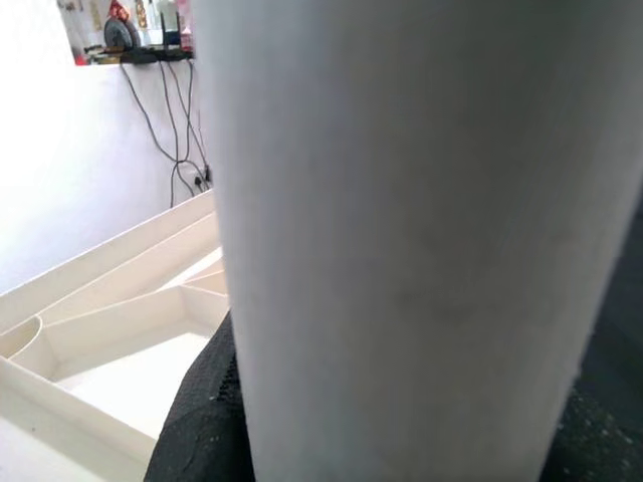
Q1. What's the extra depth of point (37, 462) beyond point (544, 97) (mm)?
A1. Roughly 179 millimetres.

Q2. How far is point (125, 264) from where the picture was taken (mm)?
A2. Roughly 364 millimetres.

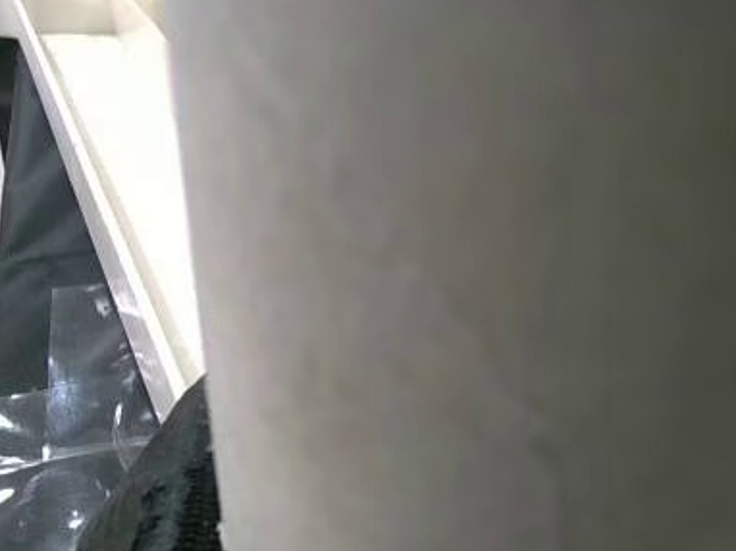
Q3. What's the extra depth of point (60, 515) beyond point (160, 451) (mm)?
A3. Roughly 88 millimetres.

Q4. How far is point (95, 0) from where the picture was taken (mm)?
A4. Roughly 424 millimetres.

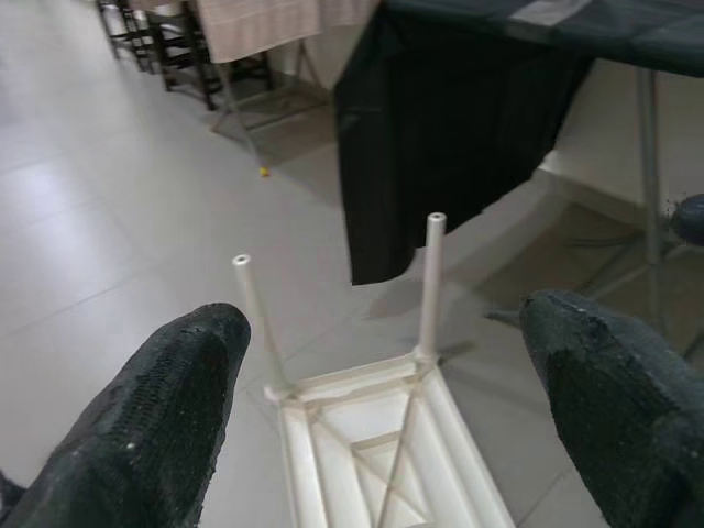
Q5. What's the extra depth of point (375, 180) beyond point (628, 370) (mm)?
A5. Roughly 787 millimetres.

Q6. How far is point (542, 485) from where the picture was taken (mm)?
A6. Roughly 811 millimetres.

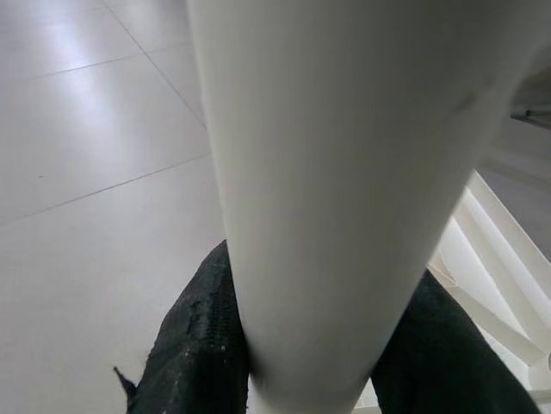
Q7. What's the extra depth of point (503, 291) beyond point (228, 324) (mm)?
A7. Roughly 329 millimetres.

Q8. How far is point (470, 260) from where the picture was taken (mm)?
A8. Roughly 420 millimetres.

